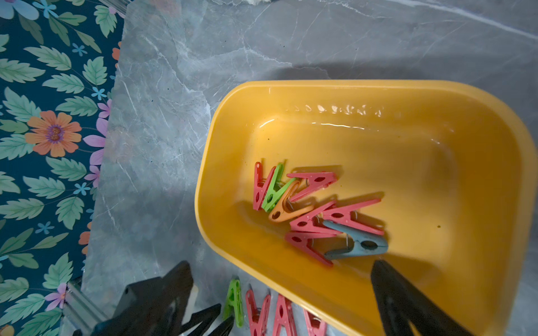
**Question:** Quick one: tapping the grey-blue clothespin @ (370, 244) to move it farther from the red clothespin @ (256, 317). right or left side, as seen in the image?
**Answer:** left

**Question:** If the photo were rotated 90 degrees clockwise, which would be further right: the red clothespin @ (256, 317) or the grey-blue clothespin @ (370, 244)?
**Answer:** the grey-blue clothespin

**Question:** Swinging the camera to the right, is the grey-blue clothespin @ (370, 244) lost from view later or earlier than the middle of the current shot?
**Answer:** later

**Question:** Which side of the photo, bottom or top, should a crop start from so that the grey-blue clothespin @ (370, 244) disappears before the red clothespin @ (256, 317)?
**Answer:** top

